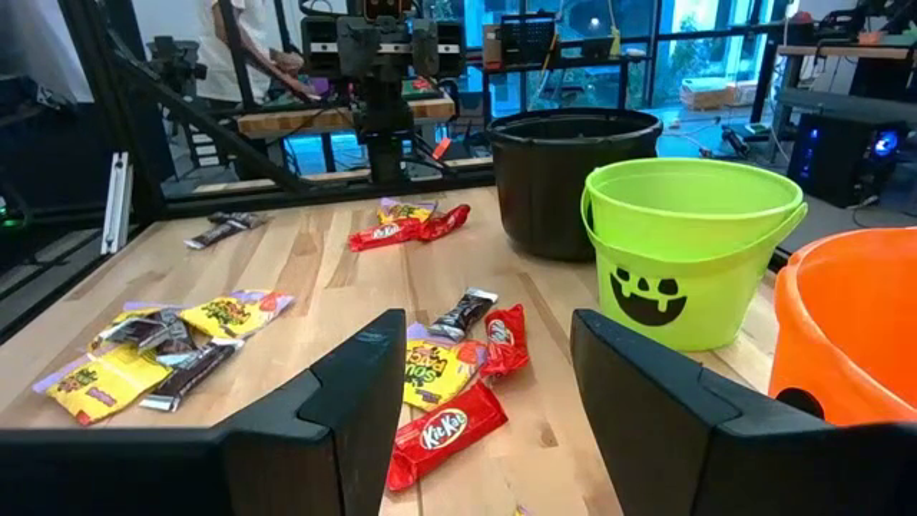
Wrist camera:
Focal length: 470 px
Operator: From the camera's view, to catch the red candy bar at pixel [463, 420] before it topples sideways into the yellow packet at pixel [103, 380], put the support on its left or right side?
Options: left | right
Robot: left
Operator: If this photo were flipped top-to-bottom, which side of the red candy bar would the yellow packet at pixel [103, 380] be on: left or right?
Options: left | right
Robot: left
